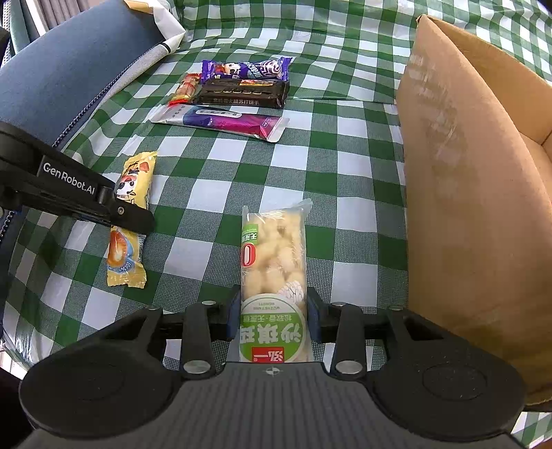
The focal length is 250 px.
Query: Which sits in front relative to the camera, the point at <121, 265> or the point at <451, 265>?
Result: point at <451, 265>
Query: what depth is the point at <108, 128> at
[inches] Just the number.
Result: 10.5
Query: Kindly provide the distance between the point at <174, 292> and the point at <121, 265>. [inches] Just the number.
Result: 1.8
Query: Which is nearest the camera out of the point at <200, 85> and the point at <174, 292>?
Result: point at <174, 292>
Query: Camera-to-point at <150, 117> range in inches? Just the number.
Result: 10.7
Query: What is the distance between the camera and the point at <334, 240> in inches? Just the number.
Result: 7.5
